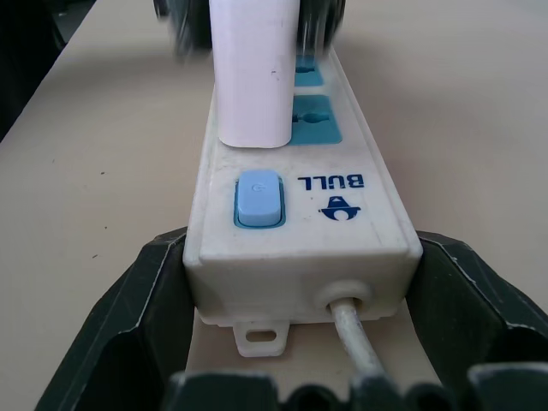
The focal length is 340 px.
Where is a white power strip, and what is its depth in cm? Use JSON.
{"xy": [343, 240], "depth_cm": 7.8}
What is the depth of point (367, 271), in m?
0.078
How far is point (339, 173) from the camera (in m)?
0.095
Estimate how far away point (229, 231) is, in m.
0.080
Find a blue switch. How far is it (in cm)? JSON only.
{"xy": [258, 196], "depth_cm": 8.5}
